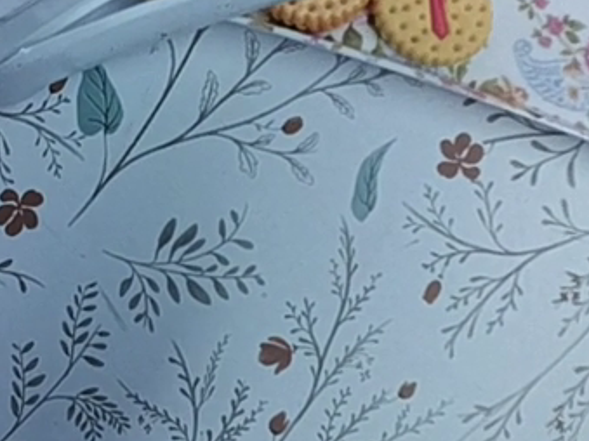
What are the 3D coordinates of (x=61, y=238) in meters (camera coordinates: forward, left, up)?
(0.197, 0.081, -0.007)

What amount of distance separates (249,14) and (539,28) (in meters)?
0.119

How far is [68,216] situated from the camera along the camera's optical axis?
19.8 centimetres

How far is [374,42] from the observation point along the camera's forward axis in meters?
0.214

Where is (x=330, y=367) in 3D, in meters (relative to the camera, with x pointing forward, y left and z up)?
(0.203, -0.013, -0.051)

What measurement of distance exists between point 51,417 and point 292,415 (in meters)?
0.086

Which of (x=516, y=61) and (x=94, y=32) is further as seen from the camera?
(x=516, y=61)

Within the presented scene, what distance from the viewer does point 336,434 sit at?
201 mm

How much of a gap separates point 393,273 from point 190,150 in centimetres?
8.4

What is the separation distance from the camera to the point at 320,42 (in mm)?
197

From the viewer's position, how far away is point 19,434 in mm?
188

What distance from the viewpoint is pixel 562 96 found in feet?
0.726

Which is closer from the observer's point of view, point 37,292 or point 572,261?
point 37,292

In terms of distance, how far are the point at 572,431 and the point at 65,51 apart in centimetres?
24.1

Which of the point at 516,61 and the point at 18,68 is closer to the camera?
the point at 18,68

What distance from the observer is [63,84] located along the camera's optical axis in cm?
20.2

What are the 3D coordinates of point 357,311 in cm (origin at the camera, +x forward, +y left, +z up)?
(20.6, -2.2, -3.2)

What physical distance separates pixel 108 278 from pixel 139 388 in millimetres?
40

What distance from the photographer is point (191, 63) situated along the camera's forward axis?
0.208 metres

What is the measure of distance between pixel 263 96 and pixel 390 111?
47 mm

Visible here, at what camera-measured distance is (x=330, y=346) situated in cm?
20.4
